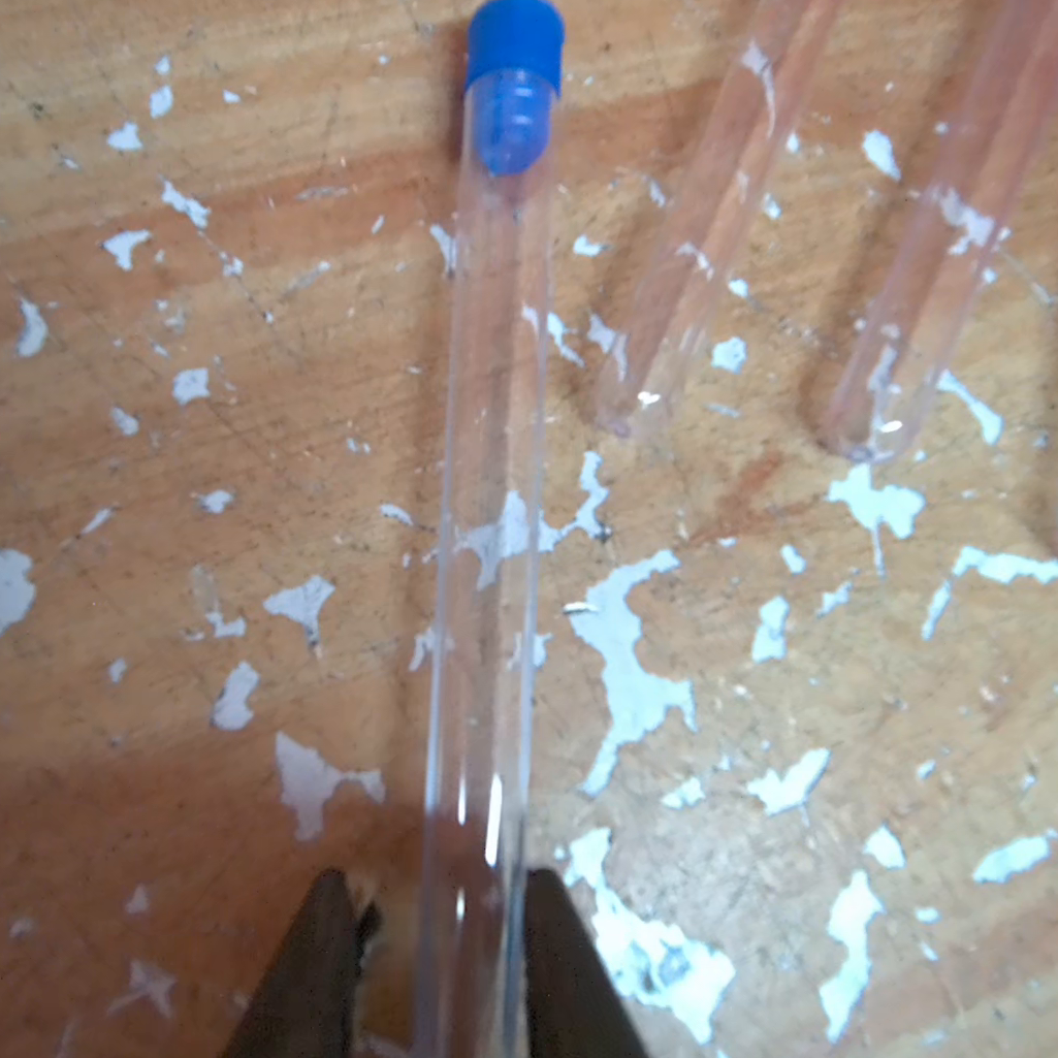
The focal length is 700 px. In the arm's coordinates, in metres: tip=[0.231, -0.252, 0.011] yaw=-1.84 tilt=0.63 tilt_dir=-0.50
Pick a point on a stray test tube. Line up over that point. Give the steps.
Stray test tube: at (914, 318)
Going straight down, the gripper lands at: (434, 904)
Gap right in the picture ≈ 0.085 m
Gap up in the picture ≈ 0.085 m
Picture right, in the arm's axes = (cos(yaw), sin(yaw)) = (cos(-1.84), sin(-1.84)) = (-0.266, -0.964)
Picture up, in the arm's axes = (-sin(yaw), cos(yaw)) = (0.964, -0.266)
Move = gap right × picture right + gap up × picture up = 0.085 × (-0.266, -0.964) + 0.085 × (0.964, -0.266) = (0.059, -0.105) m
Goal = tip + move = (0.231, -0.252) + (0.059, -0.105) = (0.290, -0.357) m
Distance to move = √(0.059² + (-0.105)²) = 0.120 m
Lined up before moving (within 0.02 m)? 0.120 ≥ 0.02, so no
